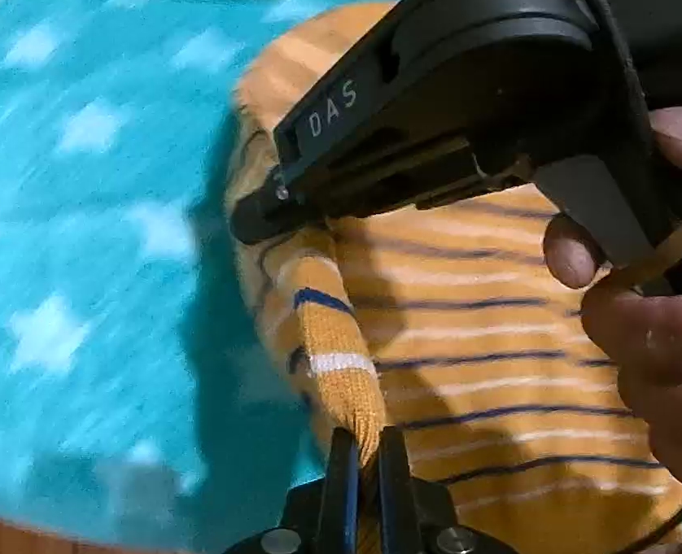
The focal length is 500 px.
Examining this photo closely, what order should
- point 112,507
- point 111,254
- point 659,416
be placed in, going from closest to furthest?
point 659,416
point 112,507
point 111,254

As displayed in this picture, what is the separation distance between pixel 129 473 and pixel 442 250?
0.820ft

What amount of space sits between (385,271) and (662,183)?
22.3 centimetres

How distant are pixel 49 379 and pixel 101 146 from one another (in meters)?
0.172

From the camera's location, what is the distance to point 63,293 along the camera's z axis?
11.53 inches

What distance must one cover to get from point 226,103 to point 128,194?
10.7 cm

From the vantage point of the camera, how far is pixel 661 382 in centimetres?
12.1

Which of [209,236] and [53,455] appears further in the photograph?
[209,236]

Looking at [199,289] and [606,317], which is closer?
[606,317]

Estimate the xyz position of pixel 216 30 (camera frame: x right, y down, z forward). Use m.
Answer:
(-0.113, -0.220, 0.398)

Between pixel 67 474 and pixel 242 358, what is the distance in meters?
0.138

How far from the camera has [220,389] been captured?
30.1 centimetres

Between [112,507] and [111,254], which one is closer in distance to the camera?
[112,507]

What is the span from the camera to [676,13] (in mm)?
80

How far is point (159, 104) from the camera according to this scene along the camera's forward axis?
0.358m

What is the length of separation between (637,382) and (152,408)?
26.5 centimetres

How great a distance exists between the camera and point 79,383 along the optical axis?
27.9 centimetres

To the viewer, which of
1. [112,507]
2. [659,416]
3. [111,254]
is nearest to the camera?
[659,416]

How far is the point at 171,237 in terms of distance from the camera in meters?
0.327

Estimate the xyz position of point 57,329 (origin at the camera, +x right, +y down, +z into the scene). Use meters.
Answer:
(-0.183, 0.031, 0.285)

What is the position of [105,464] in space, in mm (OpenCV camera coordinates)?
(-147, 112, 268)

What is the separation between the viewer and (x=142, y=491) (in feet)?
0.878

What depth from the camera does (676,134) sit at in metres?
0.093
